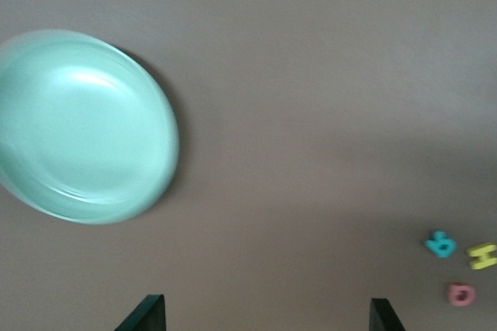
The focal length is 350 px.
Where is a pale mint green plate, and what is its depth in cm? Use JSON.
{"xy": [88, 129], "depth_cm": 38.5}
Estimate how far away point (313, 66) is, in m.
0.387
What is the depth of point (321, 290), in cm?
46.3
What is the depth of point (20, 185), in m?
0.381
